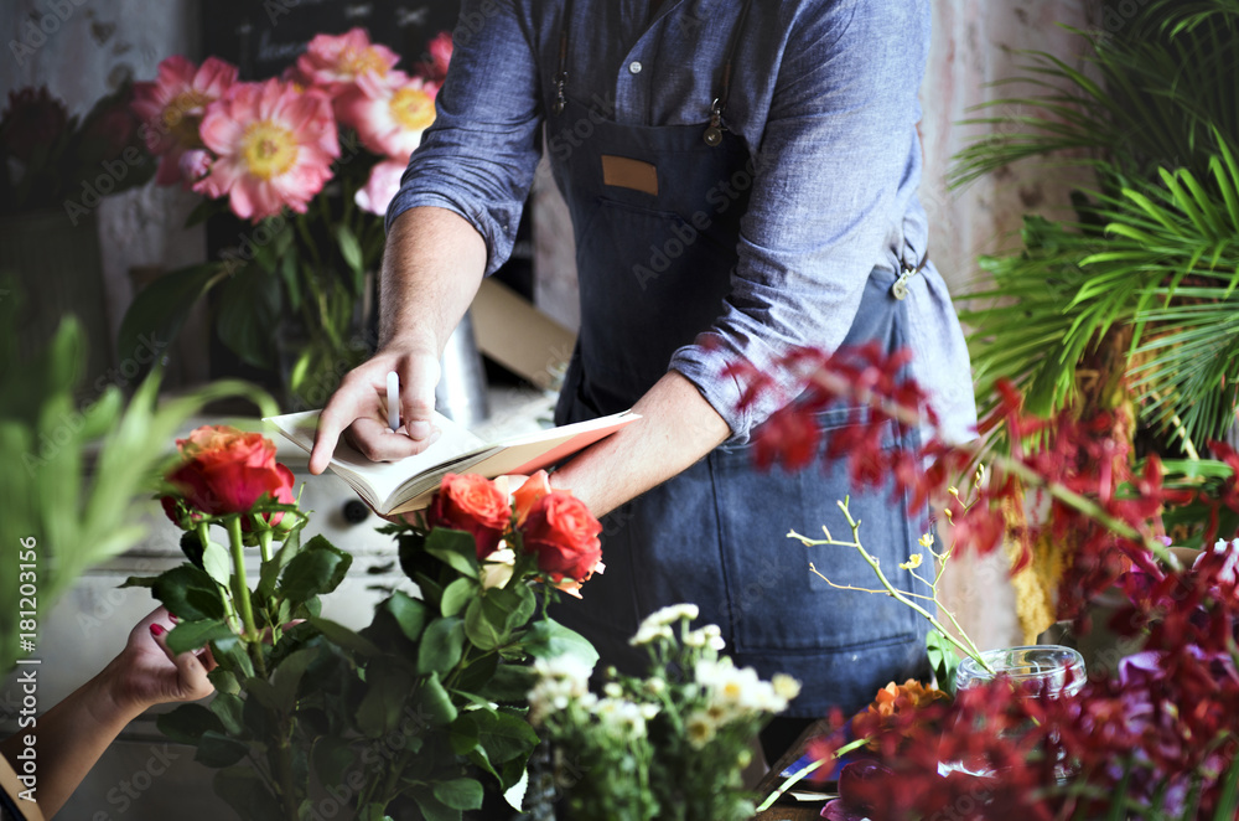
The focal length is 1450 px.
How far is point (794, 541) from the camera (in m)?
1.440
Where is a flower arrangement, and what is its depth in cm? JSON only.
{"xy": [289, 196], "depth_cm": 164.6}
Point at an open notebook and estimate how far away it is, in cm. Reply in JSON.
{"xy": [447, 455], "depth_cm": 123.5}
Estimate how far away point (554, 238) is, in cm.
208.7
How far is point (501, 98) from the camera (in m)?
1.464
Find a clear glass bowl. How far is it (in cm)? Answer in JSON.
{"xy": [1027, 681], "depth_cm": 102.0}
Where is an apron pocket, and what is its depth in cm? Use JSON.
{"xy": [784, 562], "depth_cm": 144.2}
